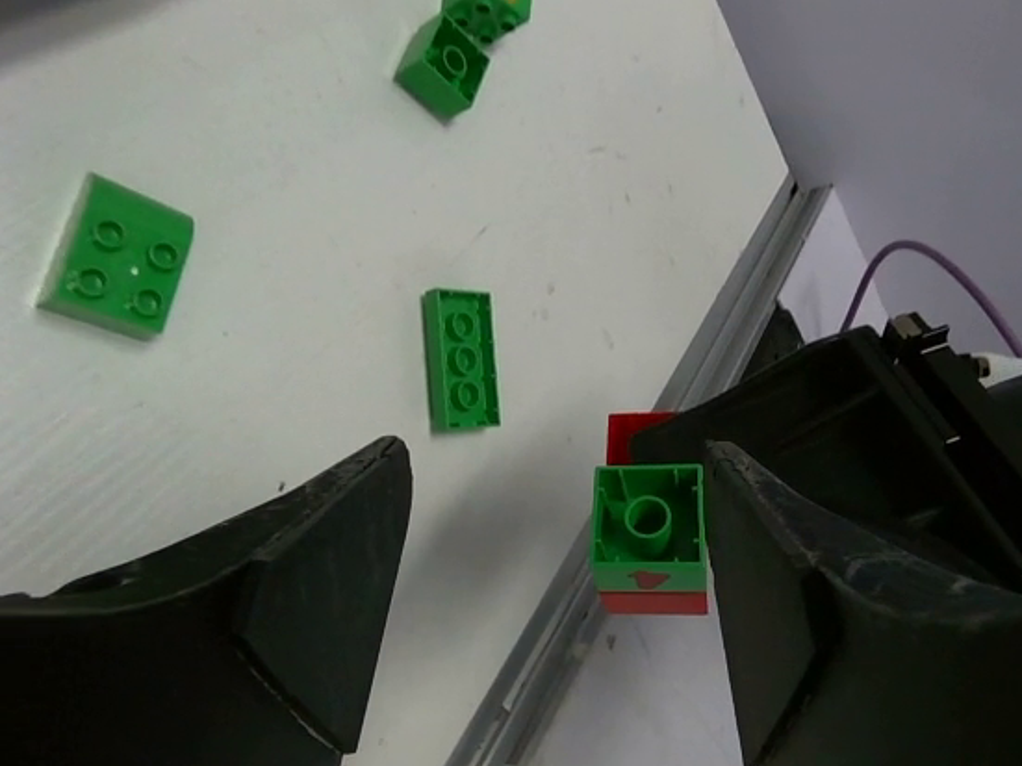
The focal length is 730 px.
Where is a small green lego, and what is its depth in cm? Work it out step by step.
Position in the image: (114, 279)
Opposite edges: (97, 323), (142, 196)
Span in the image = √((142 - 97)² + (323 - 196)²) = 135 px
Real span ≈ 4.3 cm
Distance = focal length · real span / span in the image = 730 · 4.3 / 135 = 23.3 cm
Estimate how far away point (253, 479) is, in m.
0.267
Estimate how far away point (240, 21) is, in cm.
28.0
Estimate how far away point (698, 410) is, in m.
0.238
